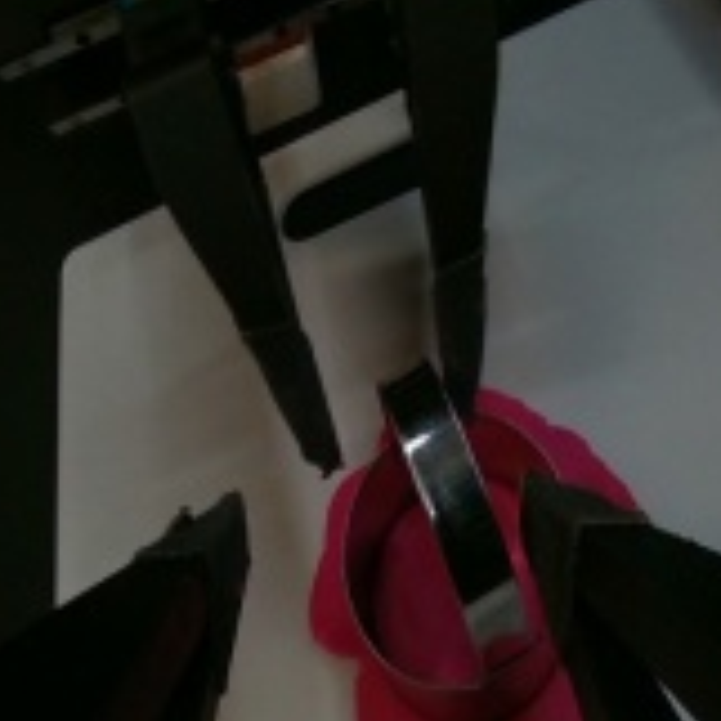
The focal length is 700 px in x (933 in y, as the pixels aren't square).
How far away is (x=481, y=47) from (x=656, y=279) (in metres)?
0.10

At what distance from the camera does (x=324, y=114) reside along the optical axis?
29.4 cm

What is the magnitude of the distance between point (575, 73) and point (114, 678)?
24.5 cm

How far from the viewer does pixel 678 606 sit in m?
0.09

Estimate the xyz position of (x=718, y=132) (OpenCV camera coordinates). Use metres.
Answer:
(0.121, -0.057, 0.242)

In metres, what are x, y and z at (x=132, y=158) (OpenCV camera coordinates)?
(-0.100, -0.066, 0.312)

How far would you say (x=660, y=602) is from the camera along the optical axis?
3.63 inches

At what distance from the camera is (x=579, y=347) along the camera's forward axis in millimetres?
218

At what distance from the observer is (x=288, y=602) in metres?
0.20

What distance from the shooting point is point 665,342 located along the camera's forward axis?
212 millimetres

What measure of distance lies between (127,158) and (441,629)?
21.5cm

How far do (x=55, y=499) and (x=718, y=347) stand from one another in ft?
0.71

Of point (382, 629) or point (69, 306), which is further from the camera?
point (69, 306)

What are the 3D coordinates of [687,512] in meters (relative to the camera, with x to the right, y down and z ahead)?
(0.088, 0.031, 0.188)

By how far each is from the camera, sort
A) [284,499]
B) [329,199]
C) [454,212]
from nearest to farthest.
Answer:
[454,212]
[284,499]
[329,199]

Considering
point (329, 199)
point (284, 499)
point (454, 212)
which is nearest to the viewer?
point (454, 212)

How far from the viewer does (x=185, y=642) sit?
0.10 meters

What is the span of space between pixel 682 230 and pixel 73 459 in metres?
0.21

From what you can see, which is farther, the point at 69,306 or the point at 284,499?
the point at 69,306

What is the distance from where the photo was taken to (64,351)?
27.0cm

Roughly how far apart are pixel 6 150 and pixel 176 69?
230mm

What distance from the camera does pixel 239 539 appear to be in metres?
0.14

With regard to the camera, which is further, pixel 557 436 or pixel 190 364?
pixel 190 364
